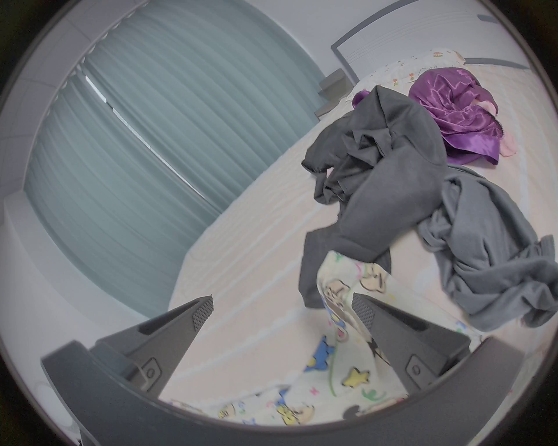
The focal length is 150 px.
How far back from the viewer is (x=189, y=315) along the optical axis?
0.198 feet

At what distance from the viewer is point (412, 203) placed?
0.100 m

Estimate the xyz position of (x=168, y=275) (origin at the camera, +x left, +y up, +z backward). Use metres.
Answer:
(1.101, -0.523, -1.249)

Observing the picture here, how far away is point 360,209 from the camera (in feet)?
0.413

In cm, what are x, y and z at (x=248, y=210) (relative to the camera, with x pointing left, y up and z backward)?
(12.4, 5.4, -61.9)

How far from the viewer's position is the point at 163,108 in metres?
0.788

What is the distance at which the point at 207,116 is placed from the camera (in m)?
0.936

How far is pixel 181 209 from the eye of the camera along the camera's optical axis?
110.2 cm

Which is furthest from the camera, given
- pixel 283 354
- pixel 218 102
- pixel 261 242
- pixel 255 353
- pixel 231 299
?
pixel 218 102

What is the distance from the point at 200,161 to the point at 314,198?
1.075 metres

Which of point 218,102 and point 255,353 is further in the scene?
point 218,102

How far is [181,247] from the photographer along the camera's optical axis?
1.203 m

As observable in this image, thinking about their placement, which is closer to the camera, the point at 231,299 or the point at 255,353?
the point at 255,353

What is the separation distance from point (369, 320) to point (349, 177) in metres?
0.184

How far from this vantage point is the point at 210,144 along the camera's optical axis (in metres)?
1.019

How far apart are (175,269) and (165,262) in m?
0.118

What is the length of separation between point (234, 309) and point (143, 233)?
136.3cm

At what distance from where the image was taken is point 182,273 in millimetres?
740

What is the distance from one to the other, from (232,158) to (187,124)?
449 mm

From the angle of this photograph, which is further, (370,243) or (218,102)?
(218,102)

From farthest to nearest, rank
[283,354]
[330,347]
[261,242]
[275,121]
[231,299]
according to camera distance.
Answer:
1. [275,121]
2. [261,242]
3. [231,299]
4. [283,354]
5. [330,347]

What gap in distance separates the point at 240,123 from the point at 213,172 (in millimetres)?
449

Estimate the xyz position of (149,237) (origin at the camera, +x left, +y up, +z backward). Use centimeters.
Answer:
(114.7, -12.4, -107.8)
